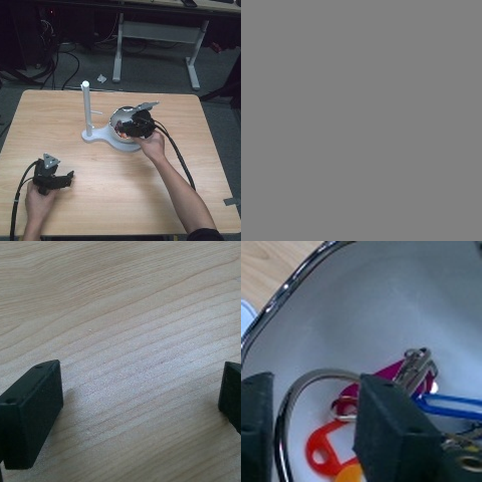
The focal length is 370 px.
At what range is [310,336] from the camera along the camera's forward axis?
139 mm

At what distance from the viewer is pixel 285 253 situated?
10.79 inches

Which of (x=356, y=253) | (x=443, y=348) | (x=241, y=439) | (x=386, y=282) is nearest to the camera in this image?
(x=241, y=439)

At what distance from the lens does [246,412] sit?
7.8 cm

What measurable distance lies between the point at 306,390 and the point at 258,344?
37mm

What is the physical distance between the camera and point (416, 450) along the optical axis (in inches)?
3.02

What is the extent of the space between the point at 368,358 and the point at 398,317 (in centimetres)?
2.1

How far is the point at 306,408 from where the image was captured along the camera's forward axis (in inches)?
5.89

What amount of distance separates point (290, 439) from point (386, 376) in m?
0.051

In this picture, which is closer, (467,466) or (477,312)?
(467,466)

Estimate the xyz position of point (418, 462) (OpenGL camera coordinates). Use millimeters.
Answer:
(11, -21, -77)

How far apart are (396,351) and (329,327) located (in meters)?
0.036

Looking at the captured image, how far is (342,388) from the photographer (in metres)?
0.163

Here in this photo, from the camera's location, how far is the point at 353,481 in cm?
15.2

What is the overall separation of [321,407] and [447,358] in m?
0.057

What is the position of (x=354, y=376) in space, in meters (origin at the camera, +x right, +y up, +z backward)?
(-0.003, -0.007, -0.162)

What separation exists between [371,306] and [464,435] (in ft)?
0.214

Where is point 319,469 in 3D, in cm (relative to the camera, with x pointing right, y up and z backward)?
(-1.8, -4.6, -15.2)

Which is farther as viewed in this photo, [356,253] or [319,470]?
[319,470]

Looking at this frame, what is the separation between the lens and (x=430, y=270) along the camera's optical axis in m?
0.140

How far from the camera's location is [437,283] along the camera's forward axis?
148 mm

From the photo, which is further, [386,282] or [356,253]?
[386,282]

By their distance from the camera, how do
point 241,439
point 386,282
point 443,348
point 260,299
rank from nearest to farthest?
point 241,439
point 386,282
point 443,348
point 260,299
